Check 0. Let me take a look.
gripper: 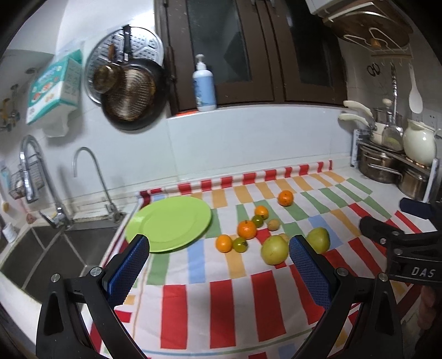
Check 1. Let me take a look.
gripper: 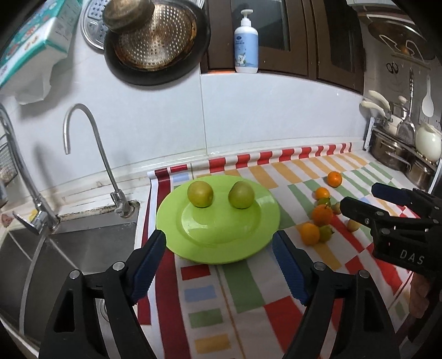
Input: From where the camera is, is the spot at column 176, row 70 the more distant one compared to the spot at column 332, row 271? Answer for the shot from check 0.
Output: yes
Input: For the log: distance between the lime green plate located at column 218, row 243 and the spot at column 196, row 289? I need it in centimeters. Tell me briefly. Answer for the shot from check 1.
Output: Roughly 8.2 cm in a straight line.
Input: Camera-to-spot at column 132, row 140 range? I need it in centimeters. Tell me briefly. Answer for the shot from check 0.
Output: Estimated at 47.5 cm.
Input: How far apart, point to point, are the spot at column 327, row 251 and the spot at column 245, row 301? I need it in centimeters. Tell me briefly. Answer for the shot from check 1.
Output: Just about 15.5 cm.
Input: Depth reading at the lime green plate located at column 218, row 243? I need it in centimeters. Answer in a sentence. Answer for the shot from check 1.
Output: The lime green plate located at column 218, row 243 sits about 25.5 cm away.
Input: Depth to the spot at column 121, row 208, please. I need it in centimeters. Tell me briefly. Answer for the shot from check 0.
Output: It's 51.9 cm away.
